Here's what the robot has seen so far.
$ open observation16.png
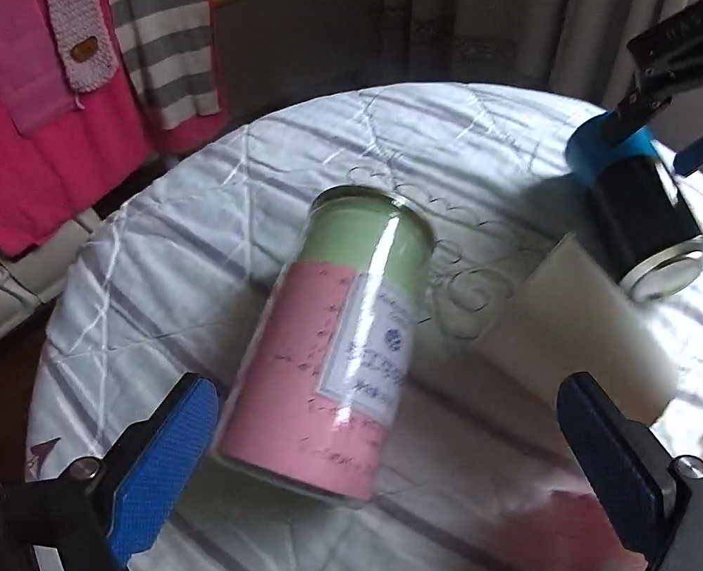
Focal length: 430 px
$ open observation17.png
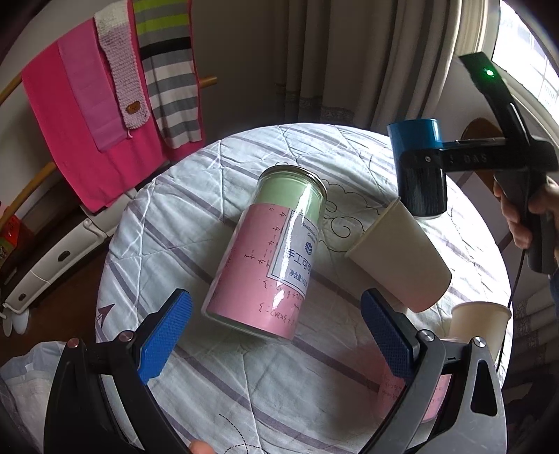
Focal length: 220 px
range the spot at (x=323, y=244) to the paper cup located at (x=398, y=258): 7.7 cm.
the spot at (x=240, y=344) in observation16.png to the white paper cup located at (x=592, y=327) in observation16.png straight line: 17.3 cm.
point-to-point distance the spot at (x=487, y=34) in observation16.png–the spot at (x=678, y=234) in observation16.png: 87.0 cm.
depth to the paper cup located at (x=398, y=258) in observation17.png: 14.9 cm.
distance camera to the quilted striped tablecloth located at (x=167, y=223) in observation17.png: 22.0 cm.
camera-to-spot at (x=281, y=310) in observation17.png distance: 12.2 cm.
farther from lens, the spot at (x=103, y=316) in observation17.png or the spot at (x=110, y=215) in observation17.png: The spot at (x=110, y=215) in observation17.png.
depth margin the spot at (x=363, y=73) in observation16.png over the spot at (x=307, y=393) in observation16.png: 116.2 cm.
